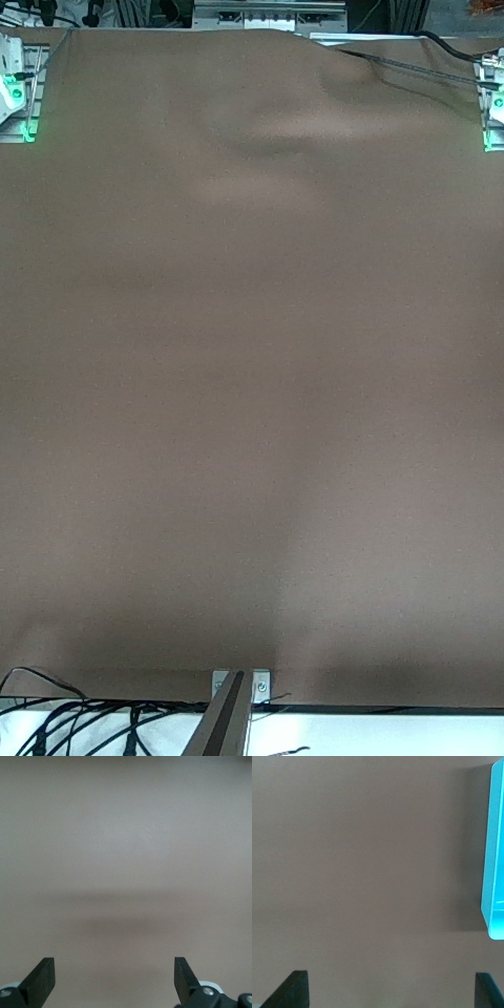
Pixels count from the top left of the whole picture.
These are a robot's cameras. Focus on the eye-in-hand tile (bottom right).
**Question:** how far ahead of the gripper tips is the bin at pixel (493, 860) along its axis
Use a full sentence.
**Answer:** Along the gripper's pointing direction, the bin at pixel (493, 860) lies ahead of the fingertips by 0.323 m.

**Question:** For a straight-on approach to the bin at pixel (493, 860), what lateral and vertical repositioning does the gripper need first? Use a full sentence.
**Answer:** The gripper is lined up with the bin at pixel (493, 860) once it moves 0.149 m right and 0.049 m up.

